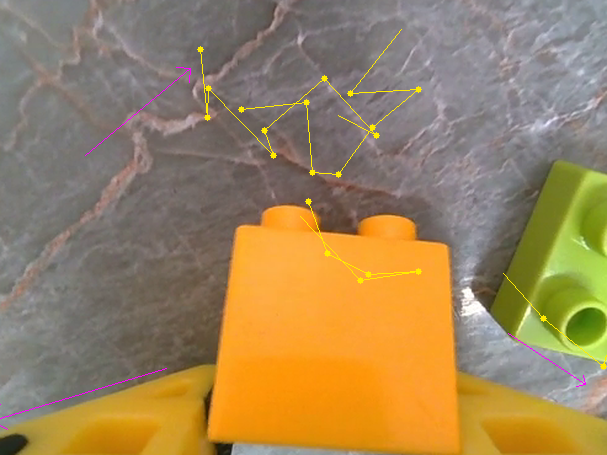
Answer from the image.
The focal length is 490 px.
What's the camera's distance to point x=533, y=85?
7.9 centimetres.
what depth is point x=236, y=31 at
7.3 centimetres.
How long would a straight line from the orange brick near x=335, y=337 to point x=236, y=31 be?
4.8 centimetres.
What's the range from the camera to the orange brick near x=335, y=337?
6.6 centimetres.
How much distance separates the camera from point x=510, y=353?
9.6 centimetres.
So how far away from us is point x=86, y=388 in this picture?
9.2 centimetres.
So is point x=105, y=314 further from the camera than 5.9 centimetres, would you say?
Yes.
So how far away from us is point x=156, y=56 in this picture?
7.4 centimetres.
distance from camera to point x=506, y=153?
8.2 centimetres.
